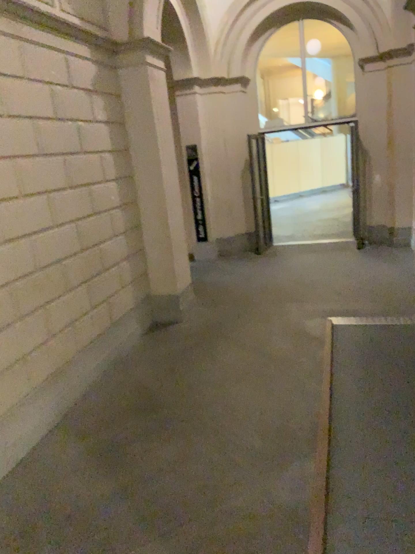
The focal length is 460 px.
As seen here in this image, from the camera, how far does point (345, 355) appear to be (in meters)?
3.91

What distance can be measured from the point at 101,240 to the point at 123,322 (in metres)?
0.96

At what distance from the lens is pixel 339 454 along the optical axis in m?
2.49

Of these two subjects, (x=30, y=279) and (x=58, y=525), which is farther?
(x=30, y=279)

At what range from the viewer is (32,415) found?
340 cm

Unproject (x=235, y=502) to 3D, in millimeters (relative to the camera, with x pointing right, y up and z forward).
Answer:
(163, -1295, 2600)

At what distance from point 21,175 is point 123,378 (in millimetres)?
1942

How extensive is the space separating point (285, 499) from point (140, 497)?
84cm

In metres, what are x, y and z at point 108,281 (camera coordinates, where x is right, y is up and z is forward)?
(-1.00, -0.11, 4.72)

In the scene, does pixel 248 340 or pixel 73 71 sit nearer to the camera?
pixel 73 71

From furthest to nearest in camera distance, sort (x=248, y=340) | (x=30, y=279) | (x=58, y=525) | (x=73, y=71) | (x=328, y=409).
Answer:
(x=248, y=340) > (x=73, y=71) > (x=30, y=279) > (x=328, y=409) > (x=58, y=525)

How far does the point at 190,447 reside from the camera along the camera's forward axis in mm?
3113

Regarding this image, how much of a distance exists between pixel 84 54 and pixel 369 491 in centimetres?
424

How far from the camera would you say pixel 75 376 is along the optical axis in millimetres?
4059

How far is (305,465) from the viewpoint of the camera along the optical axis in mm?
2795

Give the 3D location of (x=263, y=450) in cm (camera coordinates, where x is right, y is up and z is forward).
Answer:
(37, -116, 299)

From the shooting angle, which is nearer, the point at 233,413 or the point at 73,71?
the point at 233,413

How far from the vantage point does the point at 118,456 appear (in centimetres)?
310

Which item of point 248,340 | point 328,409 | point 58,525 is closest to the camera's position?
point 58,525

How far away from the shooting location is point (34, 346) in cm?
347

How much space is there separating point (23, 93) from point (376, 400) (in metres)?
3.30

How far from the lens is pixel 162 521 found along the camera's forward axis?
2.53 metres

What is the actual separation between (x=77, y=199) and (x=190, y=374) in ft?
6.11
